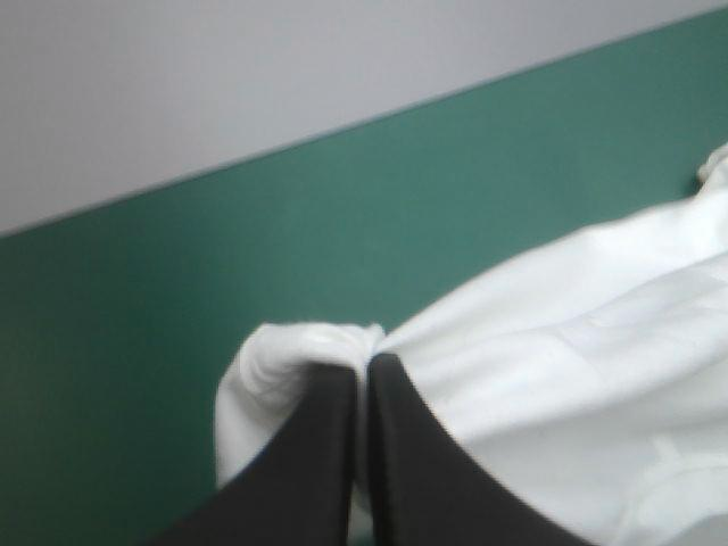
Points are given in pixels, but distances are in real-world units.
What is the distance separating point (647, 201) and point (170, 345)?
454 millimetres

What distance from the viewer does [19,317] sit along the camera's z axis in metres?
0.476

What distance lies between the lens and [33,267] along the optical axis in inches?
19.69

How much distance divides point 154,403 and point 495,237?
0.325 meters

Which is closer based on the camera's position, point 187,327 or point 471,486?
point 471,486

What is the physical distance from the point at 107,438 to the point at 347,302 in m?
0.213

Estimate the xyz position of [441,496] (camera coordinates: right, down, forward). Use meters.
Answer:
(0.010, 0.030, 0.068)

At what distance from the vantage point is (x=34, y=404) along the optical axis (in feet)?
1.446

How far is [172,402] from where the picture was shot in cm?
44.5

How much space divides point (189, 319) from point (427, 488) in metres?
0.437

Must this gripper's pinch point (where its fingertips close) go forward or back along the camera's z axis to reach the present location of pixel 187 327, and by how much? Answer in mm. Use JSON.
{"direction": "forward", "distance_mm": 354}

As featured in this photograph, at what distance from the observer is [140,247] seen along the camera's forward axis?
511 mm

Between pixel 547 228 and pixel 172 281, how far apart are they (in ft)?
1.130

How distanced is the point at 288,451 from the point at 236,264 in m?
0.435

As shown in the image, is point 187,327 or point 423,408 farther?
point 187,327

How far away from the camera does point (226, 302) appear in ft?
1.592

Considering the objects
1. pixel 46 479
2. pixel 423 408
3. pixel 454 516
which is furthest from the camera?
pixel 46 479

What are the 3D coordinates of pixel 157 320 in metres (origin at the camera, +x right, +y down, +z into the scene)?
(-0.170, 0.064, 0.477)

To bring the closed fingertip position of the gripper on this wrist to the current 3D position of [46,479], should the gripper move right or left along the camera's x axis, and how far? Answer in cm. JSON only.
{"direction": "left", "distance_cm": 23.0}

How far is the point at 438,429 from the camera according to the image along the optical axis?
0.284 feet

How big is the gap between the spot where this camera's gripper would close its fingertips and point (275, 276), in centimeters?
38.4

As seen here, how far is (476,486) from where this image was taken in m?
0.071

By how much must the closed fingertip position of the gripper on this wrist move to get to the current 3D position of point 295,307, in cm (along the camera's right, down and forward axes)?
(-5.7, 2.2, 36.2)

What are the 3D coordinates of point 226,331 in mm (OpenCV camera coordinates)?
(-111, 73, 472)

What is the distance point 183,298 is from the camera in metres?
0.487

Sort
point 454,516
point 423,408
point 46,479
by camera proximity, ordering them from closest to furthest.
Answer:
1. point 454,516
2. point 423,408
3. point 46,479
